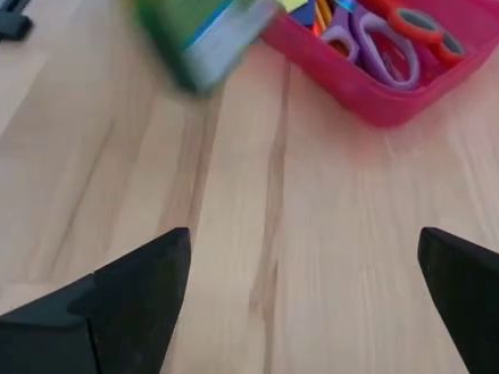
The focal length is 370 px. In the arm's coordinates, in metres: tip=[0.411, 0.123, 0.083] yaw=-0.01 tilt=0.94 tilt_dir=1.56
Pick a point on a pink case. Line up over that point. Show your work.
Pink case: pixel (473, 0)
Where the gripper would land: (288, 314)
Gap right in the picture: about 0.147 m
Gap up in the picture: about 0.223 m
Picture right, in the arm's axes = (cos(yaw), sin(yaw)) = (cos(-0.01), sin(-0.01)) = (1.000, -0.010)
Picture up, in the arm's axes = (-sin(yaw), cos(yaw)) = (0.010, 1.000)
Move = gap right * picture right + gap up * picture up = 0.147 * (1.000, -0.010) + 0.223 * (0.010, 1.000) = (0.149, 0.222) m
New position = tip + move = (0.411, 0.123) + (0.149, 0.222) = (0.560, 0.345) m
Length of the move = sqrt(0.149^2 + 0.222^2) = 0.267 m
Lined up already (within 0.02 m)? 0.267 >= 0.02, so no
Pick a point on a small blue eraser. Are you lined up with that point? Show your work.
Small blue eraser: pixel (306, 9)
Where the gripper would land: (288, 314)
Gap right in the picture: about 0.019 m
Gap up in the picture: about 0.227 m
Picture right, in the arm's axes = (cos(yaw), sin(yaw)) = (cos(-0.01), sin(-0.01)) = (1.000, -0.010)
Picture up, in the arm's axes = (-sin(yaw), cos(yaw)) = (0.010, 1.000)
Move = gap right * picture right + gap up * picture up = 0.019 * (1.000, -0.010) + 0.227 * (0.010, 1.000) = (0.021, 0.227) m
New position = tip + move = (0.411, 0.123) + (0.021, 0.227) = (0.432, 0.350) m
Length of the move = sqrt(0.021^2 + 0.227^2) = 0.228 m
Lined up (within 0.02 m)? 0.228 >= 0.02, so no
